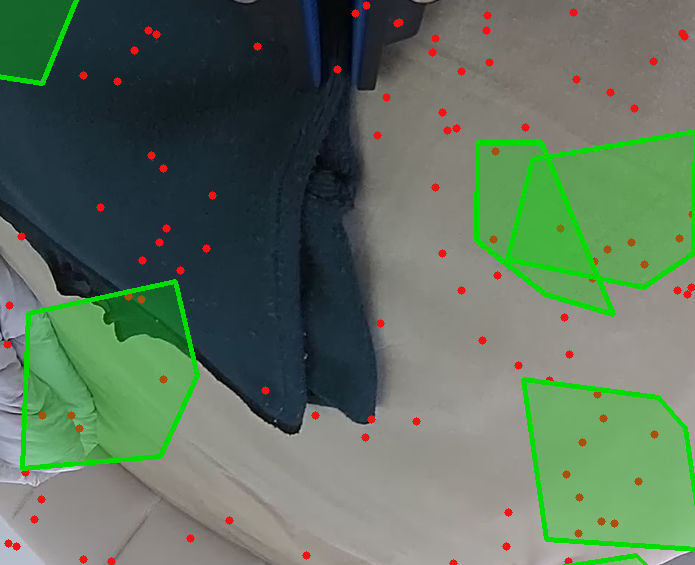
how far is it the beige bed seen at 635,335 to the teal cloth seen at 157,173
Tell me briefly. About 180 mm.
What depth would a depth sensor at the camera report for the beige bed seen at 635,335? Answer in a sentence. It's about 119 mm away.
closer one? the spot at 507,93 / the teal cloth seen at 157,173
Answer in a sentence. The nearer one is the spot at 507,93.
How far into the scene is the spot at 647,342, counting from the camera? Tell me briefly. About 118 mm.
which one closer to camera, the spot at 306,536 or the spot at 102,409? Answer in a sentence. The spot at 306,536 is closer to the camera.
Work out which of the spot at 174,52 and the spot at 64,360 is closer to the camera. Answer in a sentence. I'd say the spot at 174,52.
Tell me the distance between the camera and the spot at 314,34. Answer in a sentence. It's about 86 mm away.
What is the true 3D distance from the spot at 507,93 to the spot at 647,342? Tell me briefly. Roughly 90 mm.
